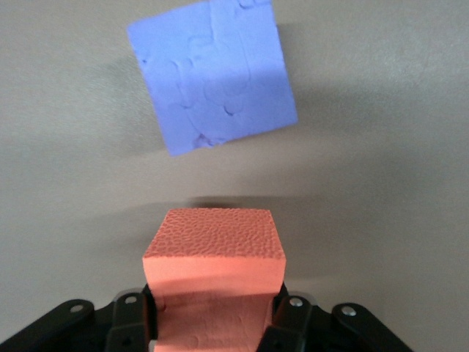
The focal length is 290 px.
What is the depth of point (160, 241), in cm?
12.6
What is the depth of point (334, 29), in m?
0.175
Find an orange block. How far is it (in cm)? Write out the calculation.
Position in the image: (214, 262)
Endpoints: (147, 280), (282, 280)
Size in pixels = 282 − 147 = 135 px
Physical size ≈ 5.7 cm
Depth = focal length × physical size ÷ size in pixels = 290 × 5.7 ÷ 135 = 12.2 cm
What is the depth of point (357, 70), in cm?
18.2
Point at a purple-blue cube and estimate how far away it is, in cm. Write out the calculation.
Position in the image: (209, 55)
Endpoints: (148, 89), (282, 53)
Size in pixels = √((282 − 148)² + (89 − 53)²) = 139 px
Physical size ≈ 6.2 cm
Depth = focal length × physical size ÷ size in pixels = 290 × 6.2 ÷ 139 = 12.9 cm
